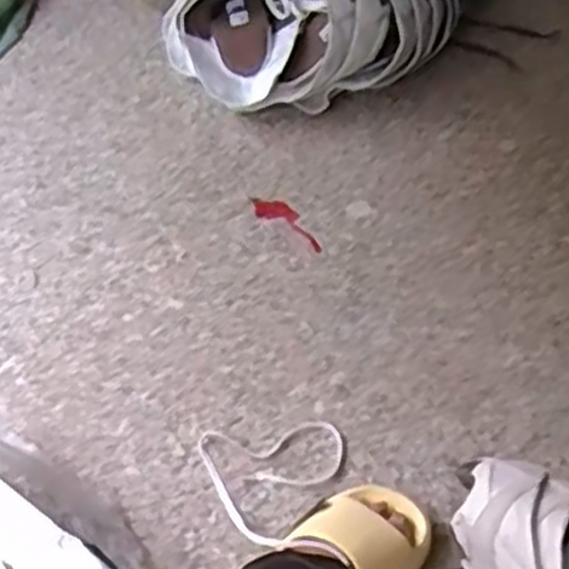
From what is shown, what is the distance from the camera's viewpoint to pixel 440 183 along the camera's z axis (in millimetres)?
1209

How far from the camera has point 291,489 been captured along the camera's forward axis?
3.008 feet

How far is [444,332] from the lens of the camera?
3.451ft

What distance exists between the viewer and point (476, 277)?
3.647ft

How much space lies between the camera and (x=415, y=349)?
103.2cm

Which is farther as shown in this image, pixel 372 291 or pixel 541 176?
pixel 541 176

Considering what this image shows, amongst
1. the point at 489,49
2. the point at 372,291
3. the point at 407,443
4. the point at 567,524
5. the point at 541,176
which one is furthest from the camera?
the point at 489,49

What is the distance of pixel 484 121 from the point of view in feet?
4.217

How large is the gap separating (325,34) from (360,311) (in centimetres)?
41.2

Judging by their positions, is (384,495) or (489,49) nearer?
(384,495)

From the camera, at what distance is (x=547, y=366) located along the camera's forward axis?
1.024 meters

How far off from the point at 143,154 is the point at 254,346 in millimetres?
372

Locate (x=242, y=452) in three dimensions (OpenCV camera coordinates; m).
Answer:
(-0.044, 0.178, 0.941)

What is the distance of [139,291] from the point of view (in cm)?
108.2

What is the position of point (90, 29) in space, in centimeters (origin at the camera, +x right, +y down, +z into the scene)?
(-30.7, -40.2, 140.0)

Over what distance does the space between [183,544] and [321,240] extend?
0.438 m

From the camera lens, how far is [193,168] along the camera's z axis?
48.08 inches

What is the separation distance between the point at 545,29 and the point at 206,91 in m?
0.525

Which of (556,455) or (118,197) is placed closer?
(556,455)

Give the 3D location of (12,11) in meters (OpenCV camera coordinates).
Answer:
(-0.429, -0.431, 1.394)

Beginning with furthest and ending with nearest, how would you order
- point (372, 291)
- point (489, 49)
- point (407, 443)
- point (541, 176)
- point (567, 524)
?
point (489, 49), point (541, 176), point (372, 291), point (407, 443), point (567, 524)

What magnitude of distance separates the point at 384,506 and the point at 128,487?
0.262 m

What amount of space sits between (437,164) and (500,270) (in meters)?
0.194
